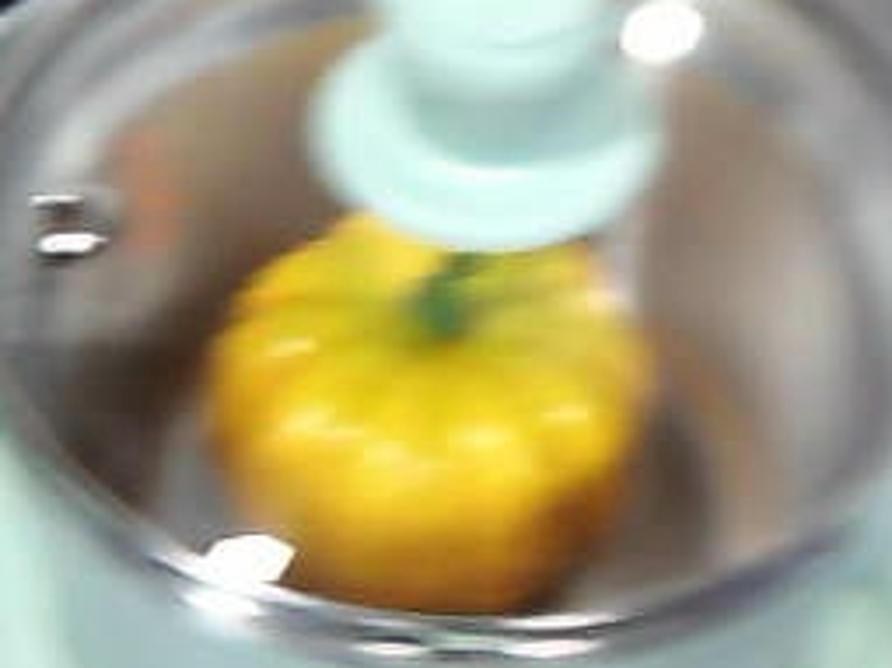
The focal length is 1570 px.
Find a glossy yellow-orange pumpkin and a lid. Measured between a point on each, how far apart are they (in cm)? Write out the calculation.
Glossy yellow-orange pumpkin: at (428, 407), depth ≈ 27.2 cm
Lid: at (386, 204), depth ≈ 22.4 cm
Difference across the image ≈ 2.8 cm
Depth difference = 27.2 - 22.4 = 4.8 cm
Straight-line distance = √(difference across the image² + depth difference²) = √(2.8² + 4.8²) = 5.6 cm
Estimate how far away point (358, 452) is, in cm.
26.9
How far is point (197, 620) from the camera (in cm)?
21.3
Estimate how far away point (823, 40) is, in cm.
26.9
